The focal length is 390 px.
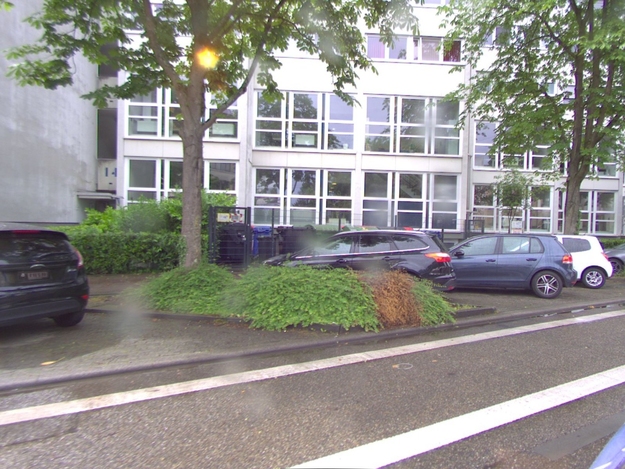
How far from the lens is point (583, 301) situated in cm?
810

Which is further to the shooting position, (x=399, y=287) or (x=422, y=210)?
(x=422, y=210)

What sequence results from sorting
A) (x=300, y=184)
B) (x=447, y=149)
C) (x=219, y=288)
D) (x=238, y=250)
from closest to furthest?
(x=219, y=288)
(x=238, y=250)
(x=447, y=149)
(x=300, y=184)

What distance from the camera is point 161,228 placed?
39.0ft

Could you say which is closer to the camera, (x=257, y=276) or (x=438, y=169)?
(x=257, y=276)

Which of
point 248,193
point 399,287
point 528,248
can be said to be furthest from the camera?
point 248,193

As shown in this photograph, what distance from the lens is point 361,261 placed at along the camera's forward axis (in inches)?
315

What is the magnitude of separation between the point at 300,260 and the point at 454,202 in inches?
588

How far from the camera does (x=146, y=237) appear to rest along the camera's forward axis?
1106cm

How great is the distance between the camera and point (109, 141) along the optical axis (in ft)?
70.3

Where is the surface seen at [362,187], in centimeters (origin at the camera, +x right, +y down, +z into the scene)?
(254, -229, 1950)

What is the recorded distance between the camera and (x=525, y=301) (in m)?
8.08

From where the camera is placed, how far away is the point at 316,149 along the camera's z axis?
1943cm

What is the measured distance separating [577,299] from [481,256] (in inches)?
86.6

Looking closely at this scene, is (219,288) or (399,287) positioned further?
(219,288)

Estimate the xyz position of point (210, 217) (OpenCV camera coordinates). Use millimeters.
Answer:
(-3043, -491, 11728)

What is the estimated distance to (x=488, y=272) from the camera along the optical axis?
360 inches

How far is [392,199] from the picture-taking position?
769 inches

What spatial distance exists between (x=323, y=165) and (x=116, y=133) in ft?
31.1

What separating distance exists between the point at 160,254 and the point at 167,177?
39.7ft

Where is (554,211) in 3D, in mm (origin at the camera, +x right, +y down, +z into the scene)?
(14987, -1350, 23461)

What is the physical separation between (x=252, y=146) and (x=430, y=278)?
13912mm

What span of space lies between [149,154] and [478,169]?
18320 mm
